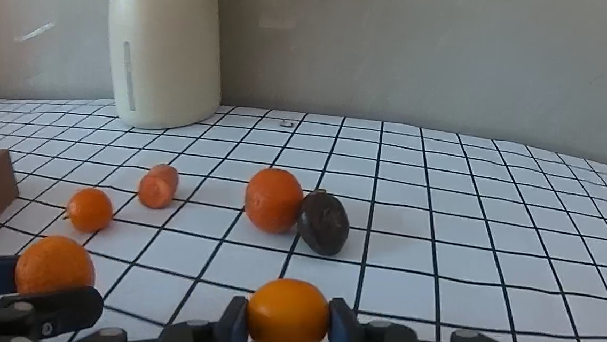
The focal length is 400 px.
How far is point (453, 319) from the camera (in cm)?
21.4
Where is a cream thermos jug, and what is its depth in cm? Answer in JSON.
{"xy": [163, 2], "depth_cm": 37.1}
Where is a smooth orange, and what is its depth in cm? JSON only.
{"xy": [288, 313], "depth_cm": 13.0}
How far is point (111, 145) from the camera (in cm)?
41.0
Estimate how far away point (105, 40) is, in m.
0.528
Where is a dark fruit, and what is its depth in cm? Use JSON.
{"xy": [323, 222], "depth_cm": 25.3}
